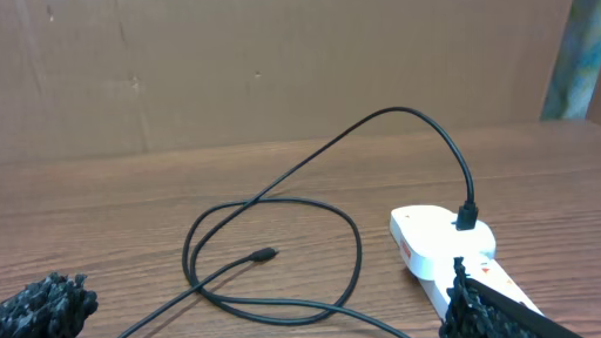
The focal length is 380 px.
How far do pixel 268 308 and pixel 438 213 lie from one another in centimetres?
19.0

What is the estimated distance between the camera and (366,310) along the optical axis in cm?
32.3

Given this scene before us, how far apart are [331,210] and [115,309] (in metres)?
0.246

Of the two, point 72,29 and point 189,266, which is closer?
point 189,266

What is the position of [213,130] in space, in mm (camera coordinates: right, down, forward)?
(-144, -63, 615)

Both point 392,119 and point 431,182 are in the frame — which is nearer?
point 431,182

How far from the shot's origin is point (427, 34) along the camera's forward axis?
58.7cm

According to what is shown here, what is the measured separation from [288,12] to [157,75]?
0.721 ft

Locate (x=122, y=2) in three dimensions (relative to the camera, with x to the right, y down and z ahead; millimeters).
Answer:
(-255, -238, 517)

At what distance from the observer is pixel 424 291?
0.339 metres

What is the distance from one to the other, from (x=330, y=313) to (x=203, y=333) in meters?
0.104

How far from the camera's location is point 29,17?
1.669 feet

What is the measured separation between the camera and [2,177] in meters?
0.551

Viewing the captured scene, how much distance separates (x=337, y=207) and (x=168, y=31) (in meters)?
0.354

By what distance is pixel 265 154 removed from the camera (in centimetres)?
58.9

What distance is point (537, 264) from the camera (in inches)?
14.40

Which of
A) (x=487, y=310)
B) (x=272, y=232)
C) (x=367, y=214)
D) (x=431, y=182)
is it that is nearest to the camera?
(x=487, y=310)

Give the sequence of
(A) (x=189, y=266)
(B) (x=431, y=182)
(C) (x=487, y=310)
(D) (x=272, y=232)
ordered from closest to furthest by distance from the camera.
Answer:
(C) (x=487, y=310) → (A) (x=189, y=266) → (D) (x=272, y=232) → (B) (x=431, y=182)

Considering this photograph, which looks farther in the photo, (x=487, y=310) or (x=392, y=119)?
(x=392, y=119)

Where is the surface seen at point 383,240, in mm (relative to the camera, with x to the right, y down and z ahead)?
(84, 73, 403)

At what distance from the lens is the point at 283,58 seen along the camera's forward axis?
57.8 cm

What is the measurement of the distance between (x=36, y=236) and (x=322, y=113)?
0.432 metres

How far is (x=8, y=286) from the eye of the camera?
0.347 m
